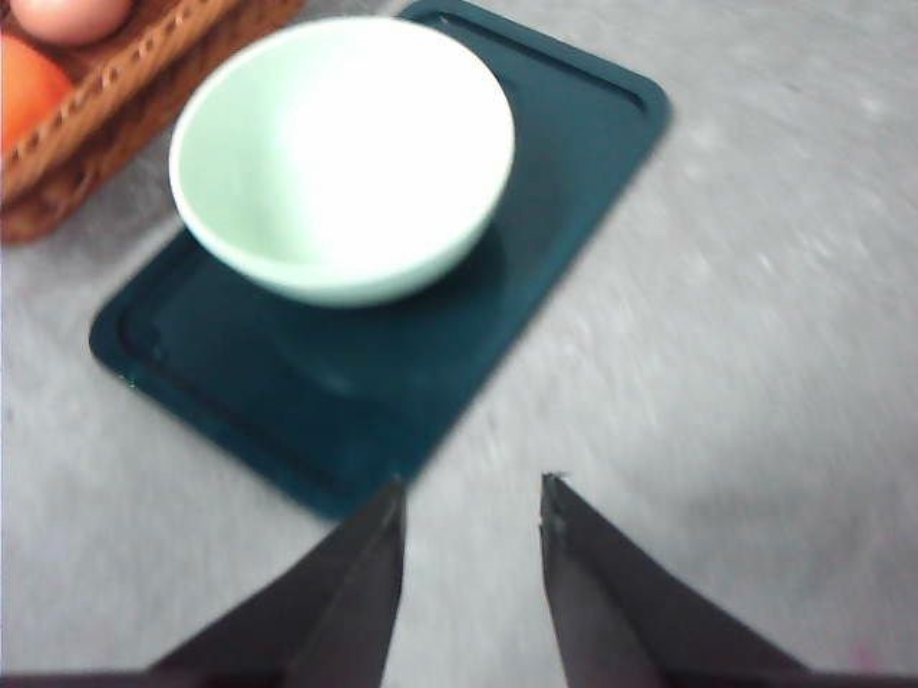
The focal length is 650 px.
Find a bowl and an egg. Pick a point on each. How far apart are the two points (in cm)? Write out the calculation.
Bowl: pixel (342, 151), depth ≈ 30.3 cm
Egg: pixel (46, 22), depth ≈ 32.6 cm
Offset across the image ≈ 17.1 cm
Depth offset = 32.6 − 30.3 = 2.3 cm
Distance = √(offset across the image² + depth offset²) = √(17.1² + 2.3²) = 17.3 cm
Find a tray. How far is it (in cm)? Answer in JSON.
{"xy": [333, 402], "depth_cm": 27.0}
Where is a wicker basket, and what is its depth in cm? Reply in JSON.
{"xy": [135, 78], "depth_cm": 27.6}
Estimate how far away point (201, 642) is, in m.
0.072
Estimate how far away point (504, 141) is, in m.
0.253
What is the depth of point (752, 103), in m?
0.333
